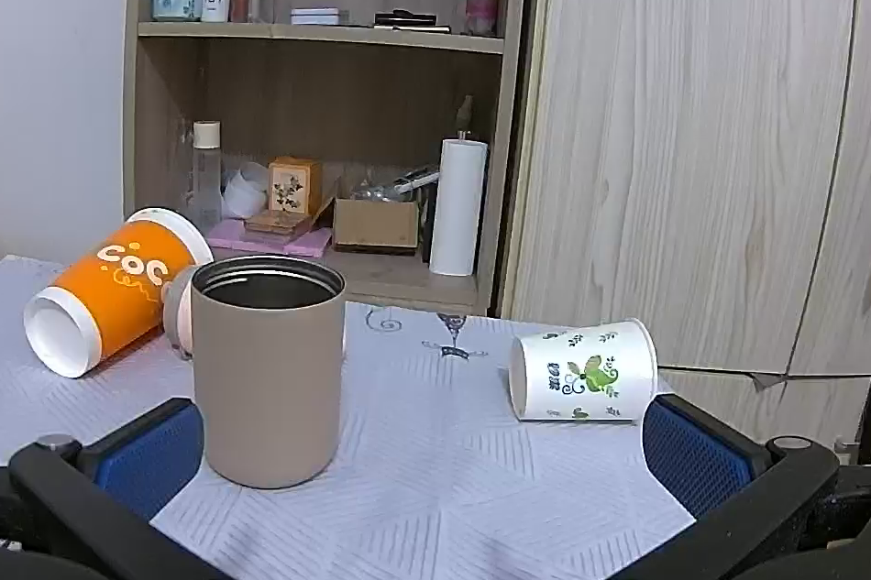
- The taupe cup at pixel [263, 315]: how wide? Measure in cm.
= 7.4
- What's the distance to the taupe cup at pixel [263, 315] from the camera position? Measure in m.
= 0.305
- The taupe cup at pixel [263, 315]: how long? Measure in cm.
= 12.5
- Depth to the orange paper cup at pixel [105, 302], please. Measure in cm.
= 42.2
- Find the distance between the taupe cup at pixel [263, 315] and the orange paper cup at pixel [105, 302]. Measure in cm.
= 18.0
